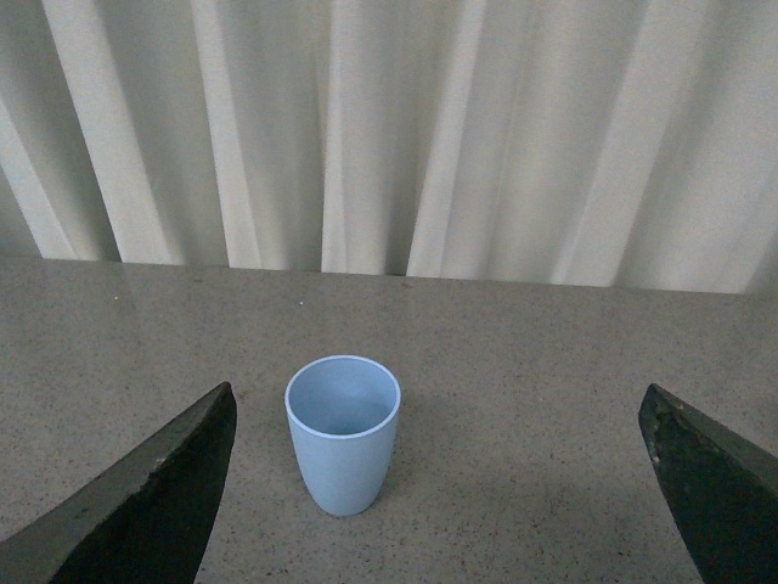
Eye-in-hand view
The distance separating the cup from the fingertips is 29 cm.
